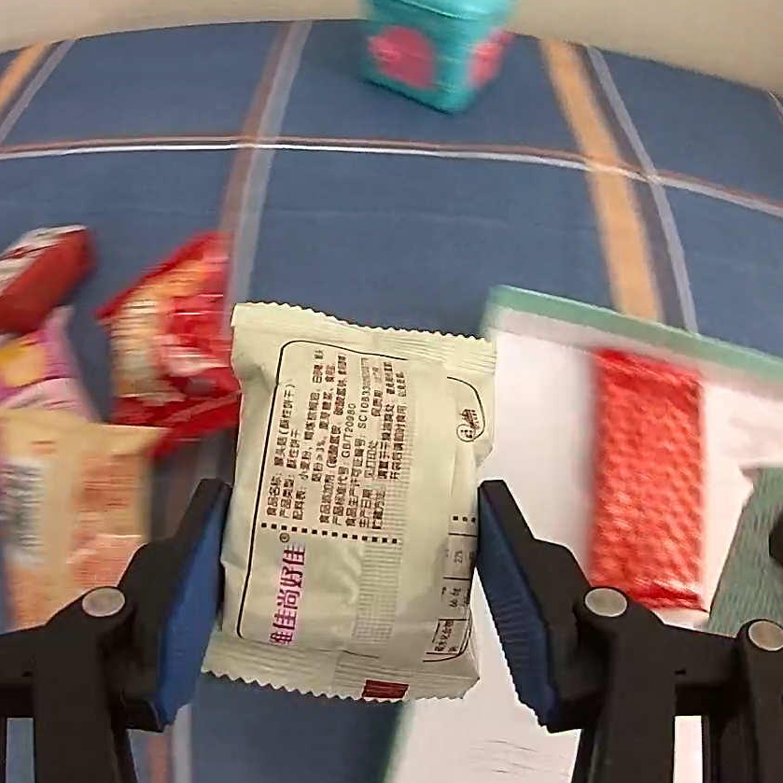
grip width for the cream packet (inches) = 2
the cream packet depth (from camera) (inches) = 4
